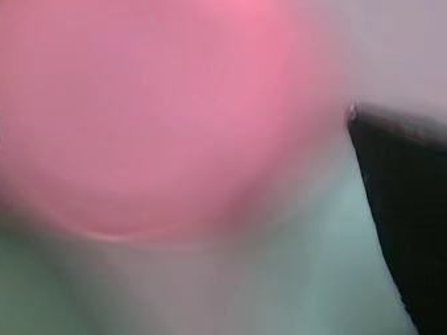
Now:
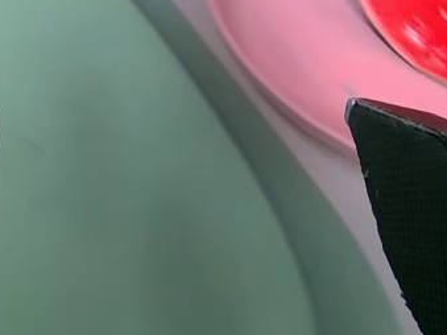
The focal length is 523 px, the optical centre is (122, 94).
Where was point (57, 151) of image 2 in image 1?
out of view
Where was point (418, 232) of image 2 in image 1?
on the gripper
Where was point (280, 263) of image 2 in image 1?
out of view
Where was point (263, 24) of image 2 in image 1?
[53, 121]
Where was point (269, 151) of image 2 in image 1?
[72, 244]
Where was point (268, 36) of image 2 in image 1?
[59, 131]
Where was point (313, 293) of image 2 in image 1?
out of view
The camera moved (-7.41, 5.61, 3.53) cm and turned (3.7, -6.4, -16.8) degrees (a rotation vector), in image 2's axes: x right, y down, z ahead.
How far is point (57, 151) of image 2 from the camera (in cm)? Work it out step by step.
Same point in image 1: out of view, so can't triangulate
Estimated depth ≈ 19.3 cm
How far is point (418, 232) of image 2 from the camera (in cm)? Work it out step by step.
Same point in image 1: it moves with the camera, so can't triangulate
Estimated depth ≈ 7.7 cm
